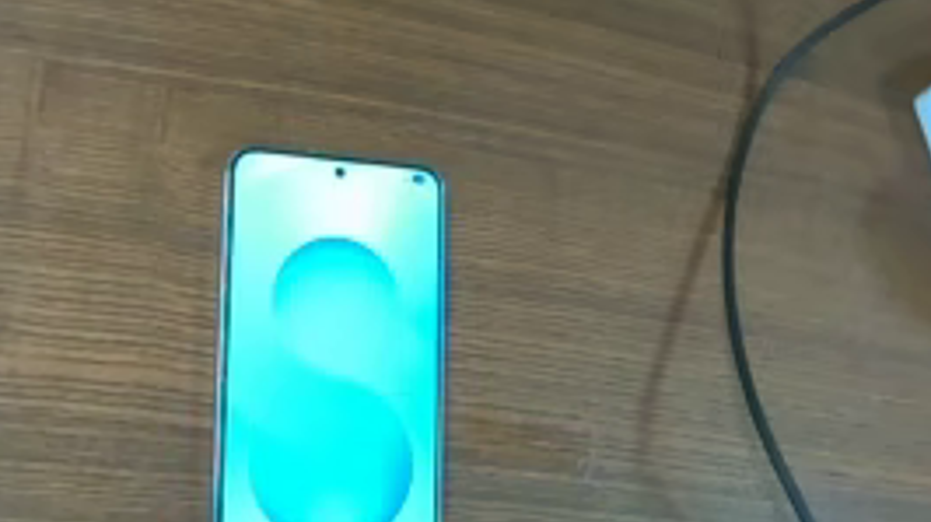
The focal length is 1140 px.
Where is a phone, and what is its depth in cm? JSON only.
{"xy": [330, 268], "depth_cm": 35.0}
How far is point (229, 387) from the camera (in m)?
0.339
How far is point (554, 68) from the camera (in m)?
0.395
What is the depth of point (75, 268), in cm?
33.2
